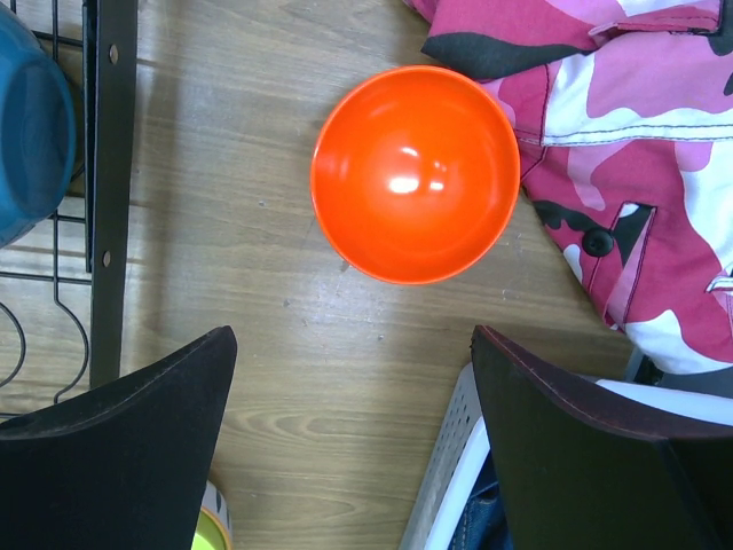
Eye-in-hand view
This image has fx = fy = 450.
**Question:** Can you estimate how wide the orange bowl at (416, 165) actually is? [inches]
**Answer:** I'd say 4 inches.

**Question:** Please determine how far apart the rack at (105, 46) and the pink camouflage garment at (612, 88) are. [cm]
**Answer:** Roughly 23 centimetres in a straight line.

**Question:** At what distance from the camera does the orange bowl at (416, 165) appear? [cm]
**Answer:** Roughly 26 centimetres.

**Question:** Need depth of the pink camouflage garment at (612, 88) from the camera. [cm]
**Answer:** Close to 22 centimetres.

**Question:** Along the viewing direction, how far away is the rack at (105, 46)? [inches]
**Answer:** Looks like 8 inches.

